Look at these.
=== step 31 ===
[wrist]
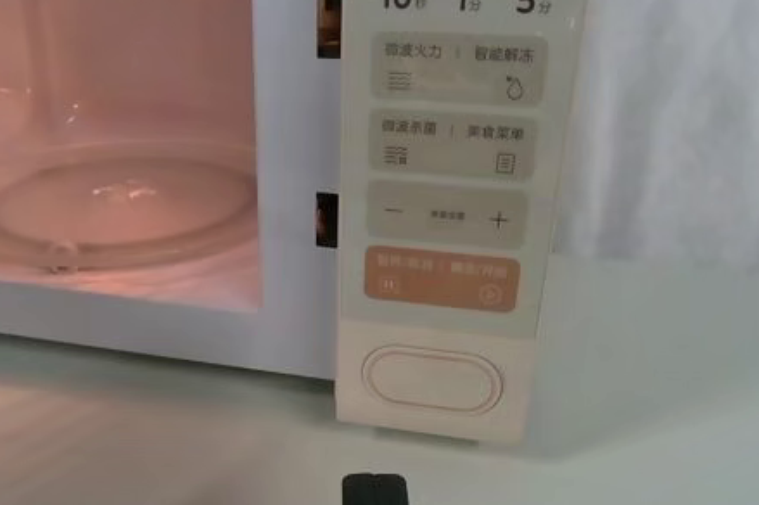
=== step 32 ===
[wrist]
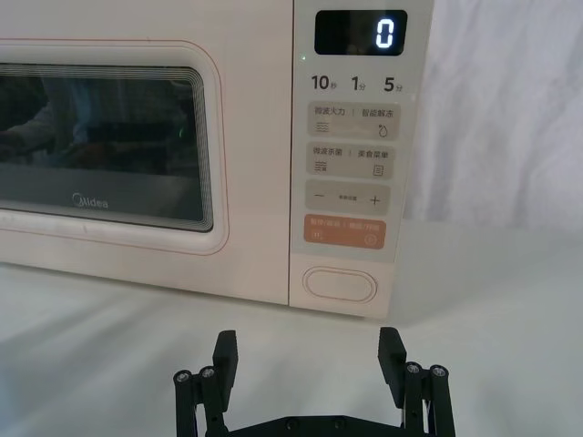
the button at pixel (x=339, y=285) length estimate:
5.7 centimeters
